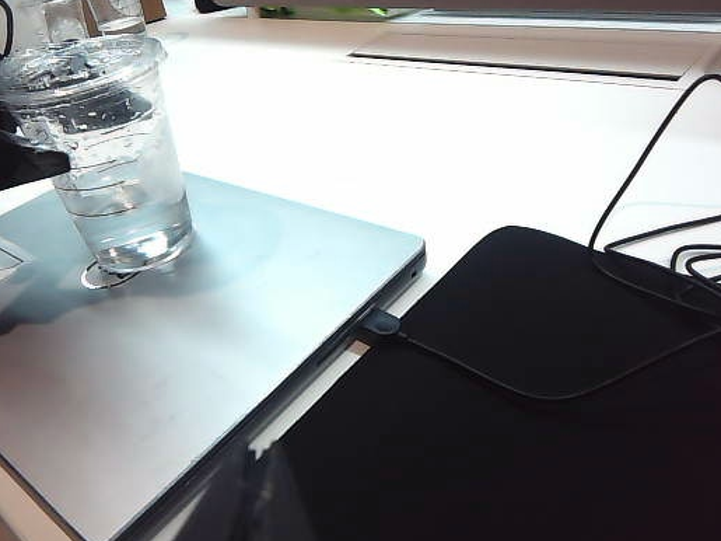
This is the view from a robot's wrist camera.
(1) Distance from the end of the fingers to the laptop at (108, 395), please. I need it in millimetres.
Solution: around 229 millimeters
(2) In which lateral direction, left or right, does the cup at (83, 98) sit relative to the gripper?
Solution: left
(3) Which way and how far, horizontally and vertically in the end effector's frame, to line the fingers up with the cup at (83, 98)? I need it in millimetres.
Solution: left by 113 millimeters and down by 32 millimeters
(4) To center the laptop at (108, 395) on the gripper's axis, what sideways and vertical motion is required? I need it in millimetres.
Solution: left by 94 millimeters and down by 147 millimeters
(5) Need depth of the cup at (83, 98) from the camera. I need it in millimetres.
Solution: around 314 millimeters
